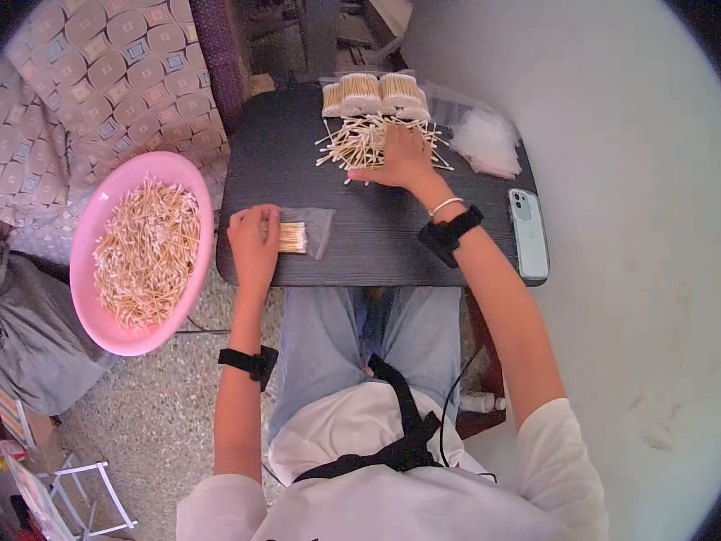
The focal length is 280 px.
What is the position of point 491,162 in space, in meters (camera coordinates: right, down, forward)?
(0.243, -0.203, 0.443)

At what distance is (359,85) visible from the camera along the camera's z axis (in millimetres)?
393

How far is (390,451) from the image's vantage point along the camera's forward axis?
331mm

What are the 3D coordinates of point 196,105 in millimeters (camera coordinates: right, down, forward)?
(-287, -300, 361)

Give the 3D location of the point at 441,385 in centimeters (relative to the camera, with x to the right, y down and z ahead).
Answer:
(14.8, 20.4, 45.4)

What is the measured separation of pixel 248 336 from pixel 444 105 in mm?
539

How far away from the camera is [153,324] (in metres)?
0.36

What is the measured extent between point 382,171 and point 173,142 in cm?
41.9

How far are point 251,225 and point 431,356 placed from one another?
1.201 ft

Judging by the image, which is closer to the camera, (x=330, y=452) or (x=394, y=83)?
(x=330, y=452)

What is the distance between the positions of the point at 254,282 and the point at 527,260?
0.44 metres

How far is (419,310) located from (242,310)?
1.005 feet

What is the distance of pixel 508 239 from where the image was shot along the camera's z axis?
0.43 m

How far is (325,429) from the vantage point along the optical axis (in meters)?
0.36

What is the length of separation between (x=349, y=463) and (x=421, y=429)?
12.3 centimetres

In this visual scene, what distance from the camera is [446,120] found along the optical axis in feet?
1.51

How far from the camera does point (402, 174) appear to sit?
0.33m

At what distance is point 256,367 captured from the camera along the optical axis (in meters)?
0.32

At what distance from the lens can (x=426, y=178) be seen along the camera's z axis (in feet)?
1.03
